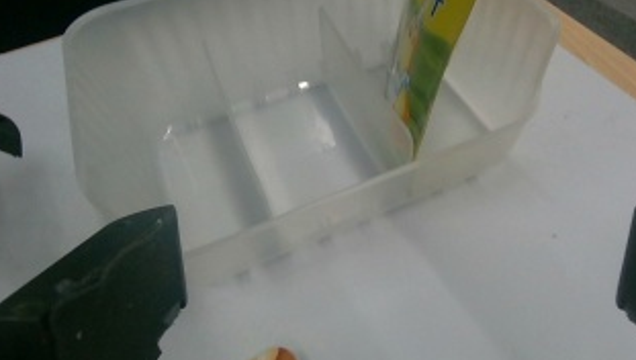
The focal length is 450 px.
The surface at 551,82 lies at roughly 318 mm from the camera.
The surface at 19,17 lies at roughly 1116 mm from the camera.
The surface at 481,219 lies at roughly 257 mm from the camera.
The surface at 375,324 lies at roughly 229 mm from the camera.
The surface at 493,271 lies at roughly 238 mm from the camera.
The surface at 21,207 lies at roughly 296 mm from the camera.
